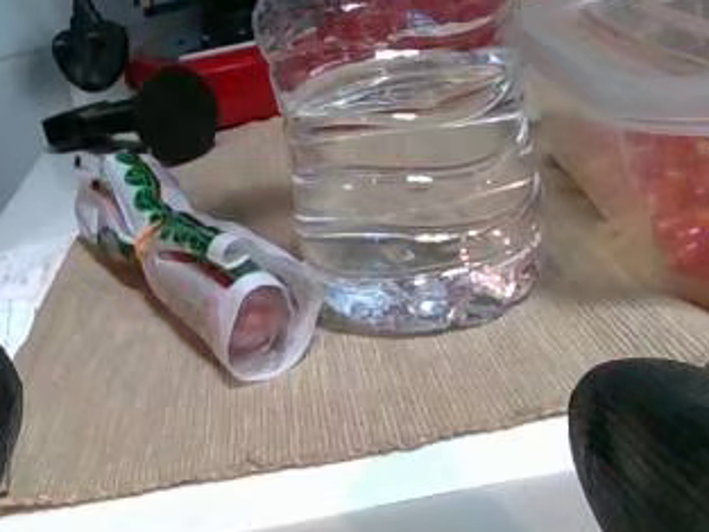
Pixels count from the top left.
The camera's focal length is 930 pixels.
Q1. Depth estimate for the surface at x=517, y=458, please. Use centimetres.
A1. Approximately 19.0 cm.

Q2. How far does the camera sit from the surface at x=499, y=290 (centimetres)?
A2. About 23.6 cm.

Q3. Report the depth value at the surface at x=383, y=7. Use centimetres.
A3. 20.4 cm.

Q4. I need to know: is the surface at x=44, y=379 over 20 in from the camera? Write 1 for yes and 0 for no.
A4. 0

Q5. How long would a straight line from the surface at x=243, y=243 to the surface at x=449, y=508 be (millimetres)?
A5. I get 87 mm.

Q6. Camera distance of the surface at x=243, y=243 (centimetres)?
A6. Approximately 23.5 cm.

